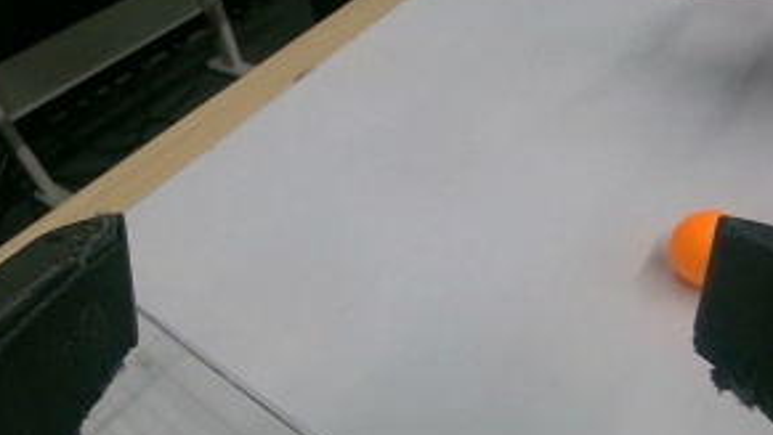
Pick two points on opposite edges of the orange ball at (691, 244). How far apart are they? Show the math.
Real span ≈ 3.5 cm
Endpoints: (682, 276), (701, 212)
Apparent span = √((701 - 682)² + (276 - 212)²) = 67 px
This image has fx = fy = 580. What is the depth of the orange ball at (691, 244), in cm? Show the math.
Depth = focal length · real span / apparent span = 580 · 3.5 / 67 = 30.3 cm
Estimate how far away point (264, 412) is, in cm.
30.3
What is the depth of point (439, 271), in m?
0.352
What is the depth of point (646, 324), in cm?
30.1
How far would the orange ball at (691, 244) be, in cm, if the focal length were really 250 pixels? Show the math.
Depth = focal length · real span / apparent span = 250 · 3.5 / 67 = 13.1 cm
